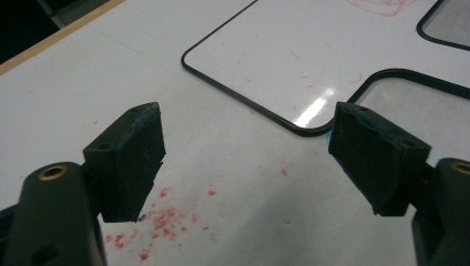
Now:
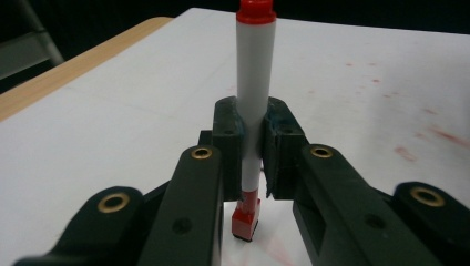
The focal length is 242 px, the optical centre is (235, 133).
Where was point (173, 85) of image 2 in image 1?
out of view
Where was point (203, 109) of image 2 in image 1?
out of view
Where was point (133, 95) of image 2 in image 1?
out of view
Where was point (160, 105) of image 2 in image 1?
out of view
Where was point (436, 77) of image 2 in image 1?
out of view
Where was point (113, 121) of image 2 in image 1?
out of view
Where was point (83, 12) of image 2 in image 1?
out of view
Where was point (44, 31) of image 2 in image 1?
out of view
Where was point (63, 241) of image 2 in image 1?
on the gripper
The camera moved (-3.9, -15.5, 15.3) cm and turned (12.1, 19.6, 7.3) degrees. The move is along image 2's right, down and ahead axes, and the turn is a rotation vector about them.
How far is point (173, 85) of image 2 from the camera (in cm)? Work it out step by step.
Match in image 1: out of view, so can't triangulate
Depth ≈ 26.8 cm
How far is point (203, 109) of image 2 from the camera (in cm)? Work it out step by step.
Match in image 1: out of view, so can't triangulate
Depth ≈ 23.4 cm
